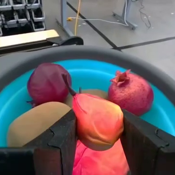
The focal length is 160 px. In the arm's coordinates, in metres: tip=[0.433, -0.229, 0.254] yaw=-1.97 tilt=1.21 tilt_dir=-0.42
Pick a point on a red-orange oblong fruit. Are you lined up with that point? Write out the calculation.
Red-orange oblong fruit: at (97, 119)
Spot straight below the gripper: (96, 114)
Gap right in the picture: about -0.003 m
Gap up in the picture: about -0.016 m
Picture right, in the arm's axes = (cos(yaw), sin(yaw)) = (cos(-1.97), sin(-1.97)) = (-0.389, -0.921)
Picture up, in the arm's axes = (-sin(yaw), cos(yaw)) = (0.921, -0.389)
Move = gap right * picture right + gap up * picture up = -0.003 * (-0.389, -0.921) + (-0.016) * (0.921, -0.389) = (-0.014, 0.009) m
Target = tip + move = (0.433, -0.229) + (-0.014, 0.009) = (0.419, -0.220) m
Length of the move = sqrt((-0.014)^2 + 0.009^2) = 0.017 m
Lined up (within 0.02 m)? 0.017 < 0.02, so yes
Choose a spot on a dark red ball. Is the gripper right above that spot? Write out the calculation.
Dark red ball: at (46, 83)
Spot straight below the gripper: (96, 114)
Gap right in the picture: about -0.043 m
Gap up in the picture: about 0.046 m
Picture right, in the arm's axes = (cos(yaw), sin(yaw)) = (cos(-1.97), sin(-1.97)) = (-0.389, -0.921)
Picture up, in the arm's axes = (-sin(yaw), cos(yaw)) = (0.921, -0.389)
Move = gap right * picture right + gap up * picture up = -0.043 * (-0.389, -0.921) + 0.046 * (0.921, -0.389) = (0.059, 0.022) m
Target = tip + move = (0.433, -0.229) + (0.059, 0.022) = (0.492, -0.207) m
Length of the move = sqrt(0.059^2 + 0.022^2) = 0.063 m
Lined up (within 0.02 m)? 0.063 >= 0.02, so no
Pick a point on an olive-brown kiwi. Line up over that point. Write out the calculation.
Olive-brown kiwi: at (35, 126)
Spot straight below the gripper: (96, 114)
Gap right in the picture: about -0.047 m
Gap up in the picture: about 0.004 m
Picture right, in the arm's axes = (cos(yaw), sin(yaw)) = (cos(-1.97), sin(-1.97)) = (-0.389, -0.921)
Picture up, in the arm's axes = (-sin(yaw), cos(yaw)) = (0.921, -0.389)
Move = gap right * picture right + gap up * picture up = -0.047 * (-0.389, -0.921) + 0.004 * (0.921, -0.389) = (0.022, 0.042) m
Target = tip + move = (0.433, -0.229) + (0.022, 0.042) = (0.455, -0.187) m
Length of the move = sqrt(0.022^2 + 0.042^2) = 0.047 m
Already lined up (within 0.02 m)? 0.047 >= 0.02, so no
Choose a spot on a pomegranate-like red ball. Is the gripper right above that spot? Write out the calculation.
Pomegranate-like red ball: at (129, 92)
Spot straight below the gripper: (96, 114)
Gap right in the picture: about 0.037 m
Gap up in the picture: about 0.039 m
Picture right, in the arm's axes = (cos(yaw), sin(yaw)) = (cos(-1.97), sin(-1.97)) = (-0.389, -0.921)
Picture up, in the arm's axes = (-sin(yaw), cos(yaw)) = (0.921, -0.389)
Move = gap right * picture right + gap up * picture up = 0.037 * (-0.389, -0.921) + 0.039 * (0.921, -0.389) = (0.022, -0.049) m
Target = tip + move = (0.433, -0.229) + (0.022, -0.049) = (0.455, -0.278) m
Length of the move = sqrt(0.022^2 + (-0.049)^2) = 0.054 m
Lined up (within 0.02 m)? 0.054 >= 0.02, so no
